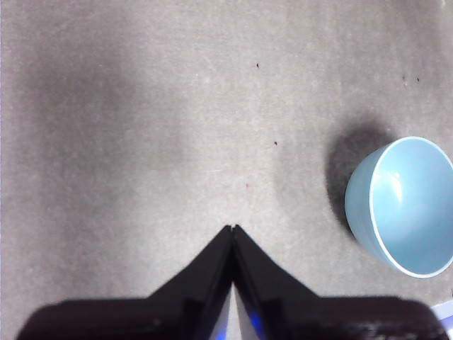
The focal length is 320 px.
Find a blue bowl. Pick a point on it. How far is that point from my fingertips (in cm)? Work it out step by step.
Where the fingertips would meet: at (234, 247), depth ≈ 12.3 cm
Blue bowl: at (403, 205), depth ≈ 33.2 cm
Forward = object depth - fingertip depth = 33.2 - 12.3 = 20.9 cm
Right of the fingertips ≈ 17.6 cm
Down from the fingertips ≈ 0.7 cm
Distance = √(forward² + right² + down²) = √(20.9² + 17.6² + 0.7²) = 27.3 cm
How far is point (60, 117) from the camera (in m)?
0.225
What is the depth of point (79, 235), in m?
0.220
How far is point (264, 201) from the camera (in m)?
0.280
